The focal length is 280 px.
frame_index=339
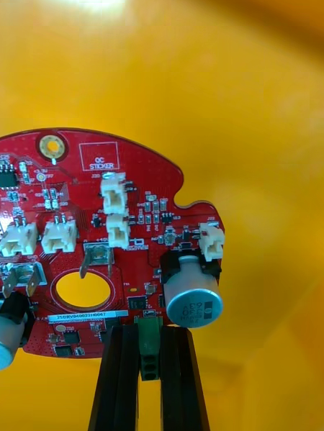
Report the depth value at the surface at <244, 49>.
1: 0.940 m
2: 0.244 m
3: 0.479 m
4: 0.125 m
4
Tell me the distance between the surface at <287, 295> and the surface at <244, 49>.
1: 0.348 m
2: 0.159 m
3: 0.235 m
2
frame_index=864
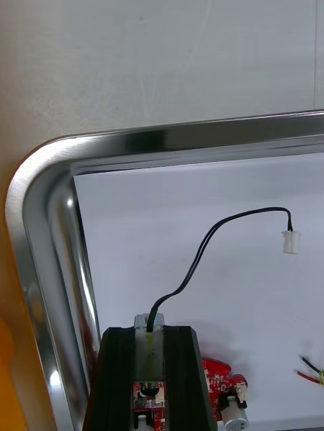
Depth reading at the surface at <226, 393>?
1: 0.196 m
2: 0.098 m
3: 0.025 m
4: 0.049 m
1
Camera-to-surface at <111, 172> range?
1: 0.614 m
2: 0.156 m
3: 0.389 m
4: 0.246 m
2
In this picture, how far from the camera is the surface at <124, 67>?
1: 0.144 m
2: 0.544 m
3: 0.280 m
1
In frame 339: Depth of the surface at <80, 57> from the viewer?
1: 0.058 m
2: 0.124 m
2
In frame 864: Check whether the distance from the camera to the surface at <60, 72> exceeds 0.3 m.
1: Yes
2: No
2
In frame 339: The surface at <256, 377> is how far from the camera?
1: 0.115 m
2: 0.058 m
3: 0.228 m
3
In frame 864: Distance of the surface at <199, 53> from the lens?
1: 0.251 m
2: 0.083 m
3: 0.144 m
3
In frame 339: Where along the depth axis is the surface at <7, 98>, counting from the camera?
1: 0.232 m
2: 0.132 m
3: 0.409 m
2
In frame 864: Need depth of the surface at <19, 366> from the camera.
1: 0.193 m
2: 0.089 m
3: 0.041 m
1
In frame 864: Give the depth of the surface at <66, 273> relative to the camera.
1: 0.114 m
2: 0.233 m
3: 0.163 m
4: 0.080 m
3
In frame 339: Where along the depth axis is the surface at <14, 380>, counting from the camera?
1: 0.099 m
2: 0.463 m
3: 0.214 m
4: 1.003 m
3
